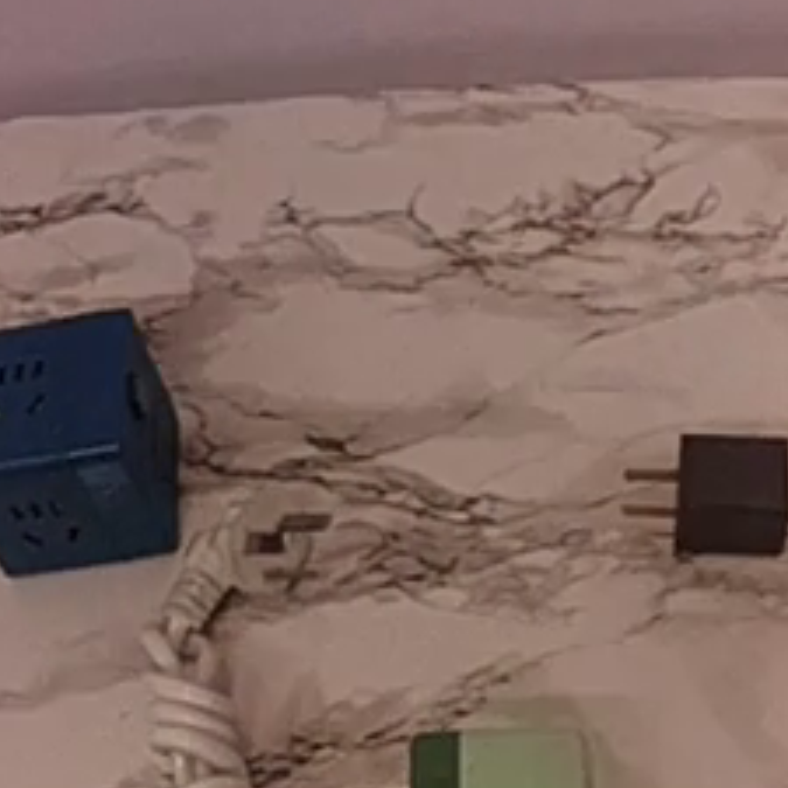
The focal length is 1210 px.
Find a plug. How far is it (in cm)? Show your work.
Pixel: (730, 509)
Edges: (707, 436), (707, 551)
Size in pixels = 551 − 436 = 115 px
Physical size ≈ 3.4 cm
Depth = focal length × physical size / size in pixels = 1210 × 3.4 / 115 = 35.8 cm
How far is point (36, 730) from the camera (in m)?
0.337
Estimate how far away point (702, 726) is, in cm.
31.8
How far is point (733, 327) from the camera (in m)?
0.414
